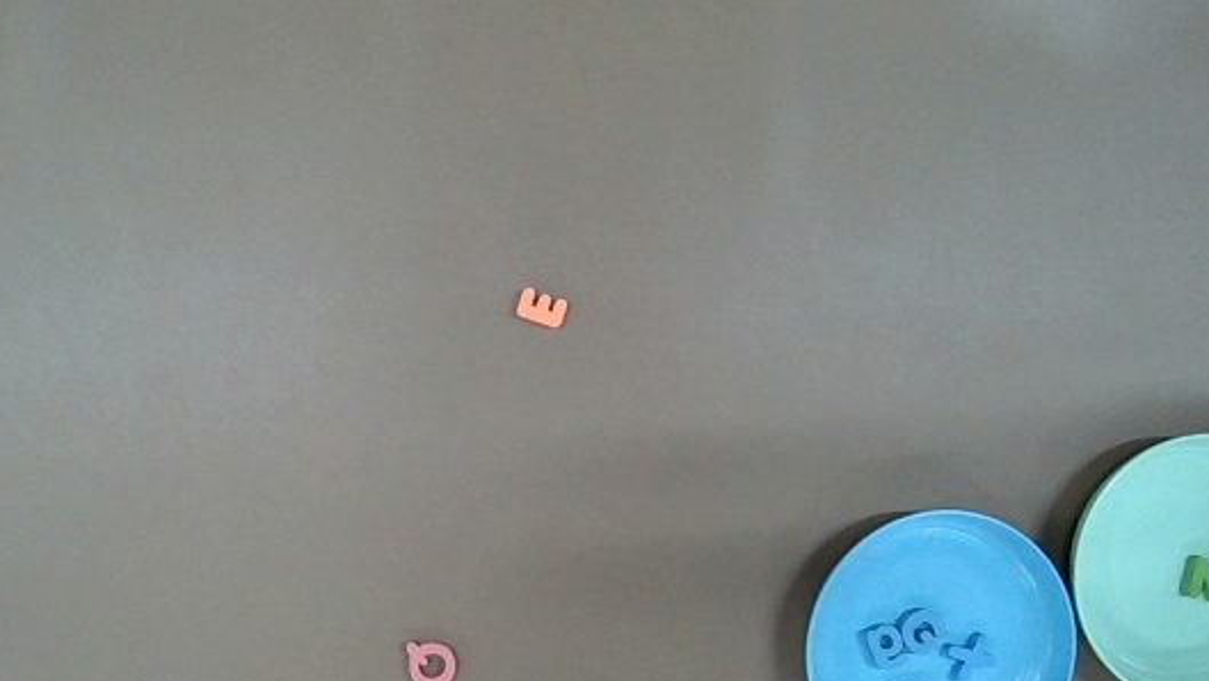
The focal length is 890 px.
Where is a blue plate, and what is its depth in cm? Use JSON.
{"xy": [942, 634], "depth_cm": 63.6}
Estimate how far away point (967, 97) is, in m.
0.64
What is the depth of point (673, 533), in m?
0.63
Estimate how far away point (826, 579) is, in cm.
63.9
